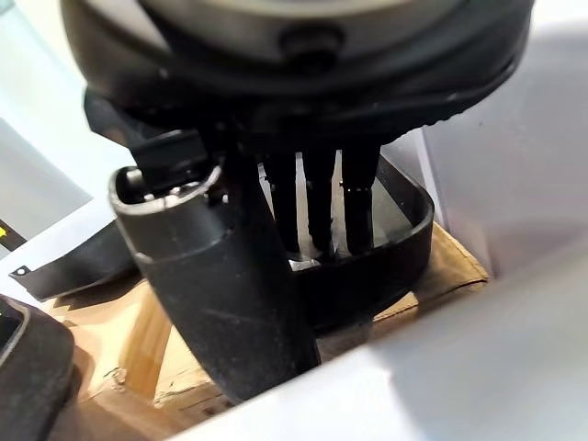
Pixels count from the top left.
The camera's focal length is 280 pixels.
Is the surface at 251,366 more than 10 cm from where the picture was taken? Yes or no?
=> No.
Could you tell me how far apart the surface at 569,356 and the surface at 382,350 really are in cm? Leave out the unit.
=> 4.0
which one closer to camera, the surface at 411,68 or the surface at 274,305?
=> surface at 411,68
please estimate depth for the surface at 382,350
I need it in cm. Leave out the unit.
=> 8.0
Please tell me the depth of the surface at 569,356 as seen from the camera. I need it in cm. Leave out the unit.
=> 5.4
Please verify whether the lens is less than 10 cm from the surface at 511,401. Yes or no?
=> Yes.
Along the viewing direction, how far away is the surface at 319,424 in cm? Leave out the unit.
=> 8.0
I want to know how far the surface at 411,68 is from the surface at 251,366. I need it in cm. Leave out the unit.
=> 8.8
